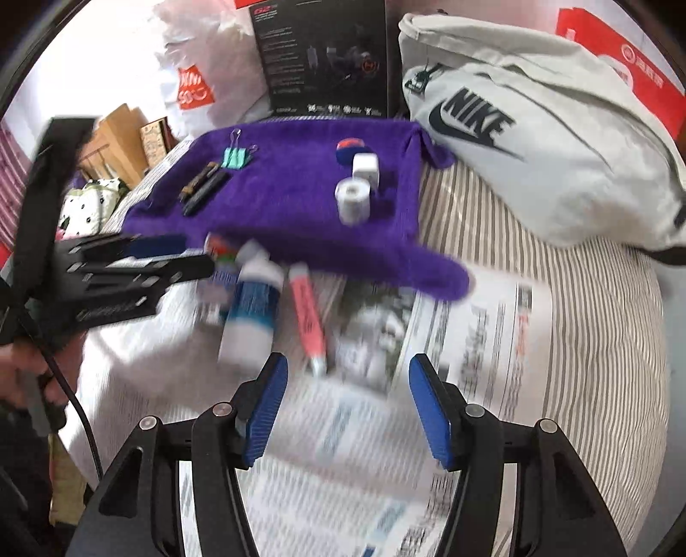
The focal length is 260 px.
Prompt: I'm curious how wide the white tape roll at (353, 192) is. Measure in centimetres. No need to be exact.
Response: 3 cm wide.

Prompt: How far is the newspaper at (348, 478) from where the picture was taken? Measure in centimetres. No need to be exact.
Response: Close to 13 cm.

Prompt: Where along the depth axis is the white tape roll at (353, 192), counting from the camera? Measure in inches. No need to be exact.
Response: Estimated at 9 in.

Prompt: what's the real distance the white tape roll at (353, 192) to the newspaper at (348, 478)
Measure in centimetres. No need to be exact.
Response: I'd say 22 cm.

